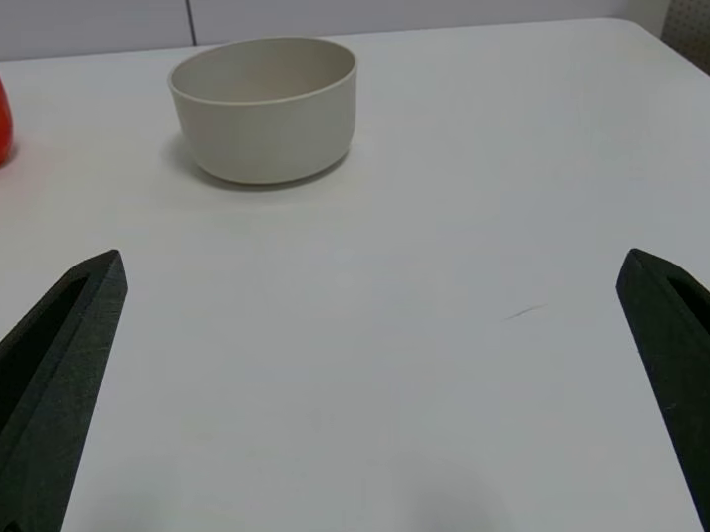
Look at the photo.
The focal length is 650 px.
With point 606,356 set to zero depth, point 320,269 sits at 5.4 cm.
The segment joining point 606,356 and point 320,269 has a length of 13.4 cm.
The straight-line distance between point 620,18 and point 359,98 is 28.7 cm.
The camera sees point 620,18 at a depth of 61.6 cm.
Point 580,154 sits 40.6 cm from the camera.
From the viewpoint of this photo, point 475,256 is 32.3 cm away.
